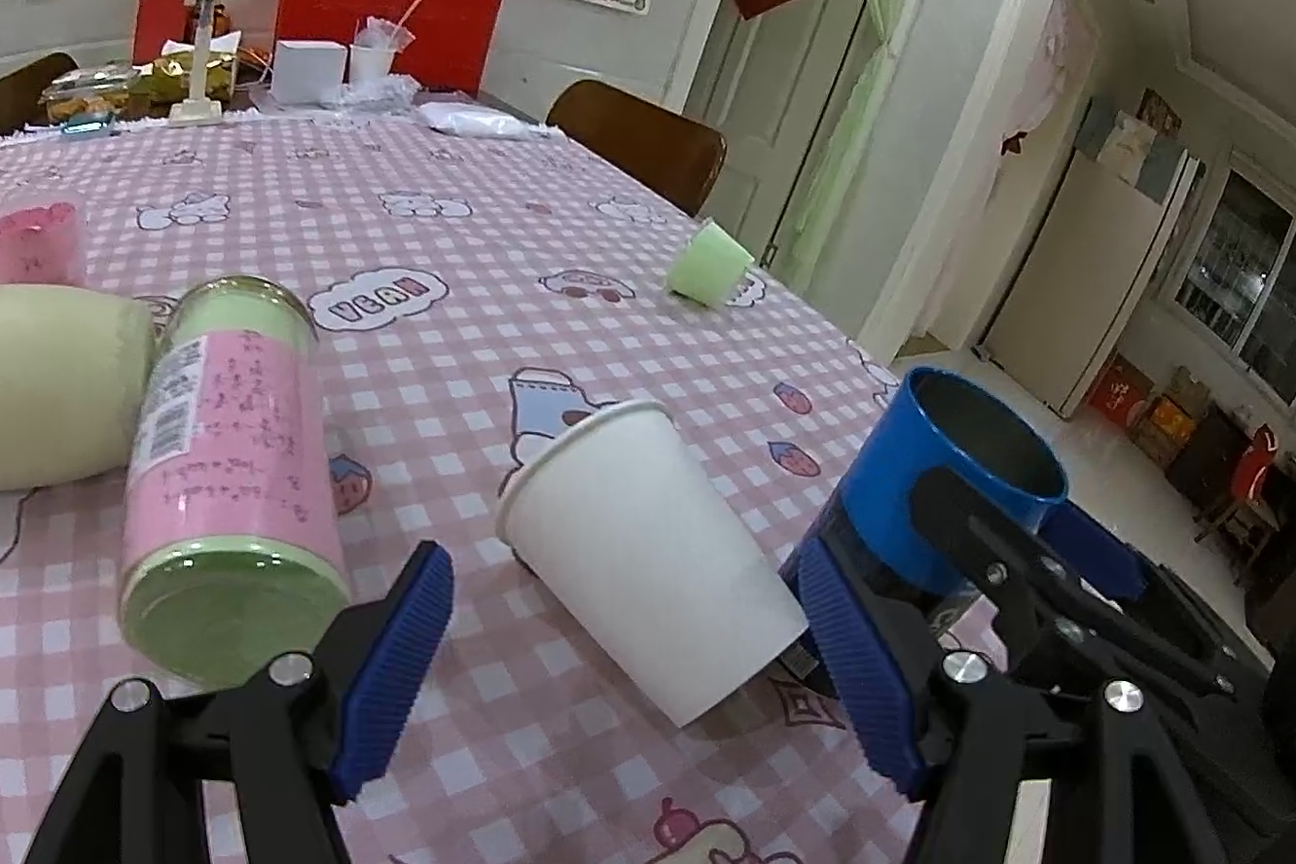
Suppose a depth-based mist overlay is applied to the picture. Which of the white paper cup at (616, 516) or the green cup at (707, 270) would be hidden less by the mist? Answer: the white paper cup
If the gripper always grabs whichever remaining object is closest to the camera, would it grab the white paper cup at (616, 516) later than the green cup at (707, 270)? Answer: no
